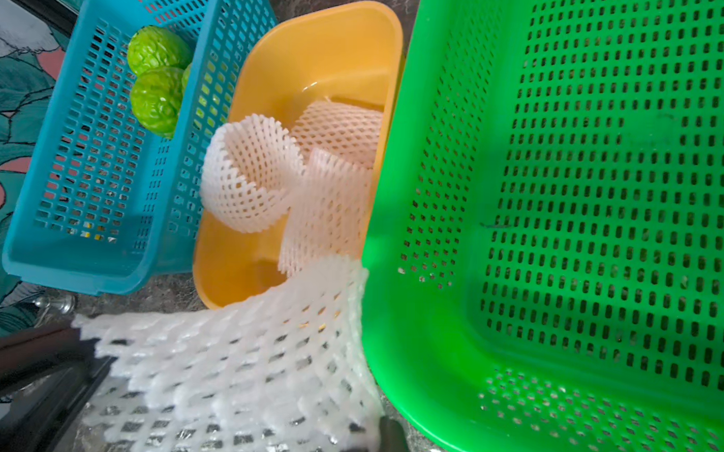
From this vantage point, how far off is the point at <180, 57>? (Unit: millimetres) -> Around 437 millimetres.
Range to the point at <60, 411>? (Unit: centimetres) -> It's 12.1 centimetres away.
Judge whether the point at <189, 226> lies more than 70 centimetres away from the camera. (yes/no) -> no
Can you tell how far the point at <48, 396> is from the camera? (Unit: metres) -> Looks like 0.123 metres.
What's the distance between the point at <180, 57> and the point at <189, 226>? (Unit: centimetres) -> I get 25.0 centimetres.
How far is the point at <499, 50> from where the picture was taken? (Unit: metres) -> It's 0.267 metres away.
